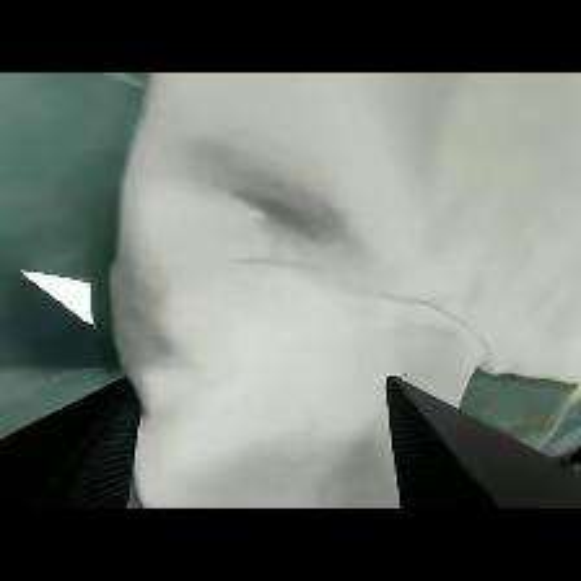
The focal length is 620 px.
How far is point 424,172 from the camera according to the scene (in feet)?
0.65

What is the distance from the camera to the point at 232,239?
16.9 centimetres

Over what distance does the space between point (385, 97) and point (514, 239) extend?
0.12 metres

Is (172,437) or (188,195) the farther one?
(172,437)

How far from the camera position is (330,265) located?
0.661ft

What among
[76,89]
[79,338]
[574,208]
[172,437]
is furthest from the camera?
[574,208]

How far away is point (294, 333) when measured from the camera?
0.697 ft

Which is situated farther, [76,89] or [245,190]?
[245,190]

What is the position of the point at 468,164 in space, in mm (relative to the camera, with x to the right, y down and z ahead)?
(66, -45, 208)

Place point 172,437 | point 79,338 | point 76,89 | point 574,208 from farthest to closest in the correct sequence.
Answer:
1. point 574,208
2. point 172,437
3. point 79,338
4. point 76,89

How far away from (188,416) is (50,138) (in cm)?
11.0

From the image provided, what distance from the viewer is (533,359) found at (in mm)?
362

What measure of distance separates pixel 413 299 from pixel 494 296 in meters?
0.06

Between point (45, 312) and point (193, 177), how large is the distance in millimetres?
48

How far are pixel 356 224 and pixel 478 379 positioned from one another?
0.18 m

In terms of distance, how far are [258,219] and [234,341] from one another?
0.04m

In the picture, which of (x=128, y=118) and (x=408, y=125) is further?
(x=408, y=125)

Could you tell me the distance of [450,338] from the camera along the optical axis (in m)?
0.28

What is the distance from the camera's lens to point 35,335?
15.3 centimetres

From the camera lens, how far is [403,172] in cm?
19.2

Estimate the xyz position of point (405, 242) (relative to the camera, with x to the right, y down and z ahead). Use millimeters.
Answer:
(47, -20, 217)

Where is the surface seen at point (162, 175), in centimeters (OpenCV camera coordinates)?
(-2.5, -2.9, 14.5)

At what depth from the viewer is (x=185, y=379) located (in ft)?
0.64
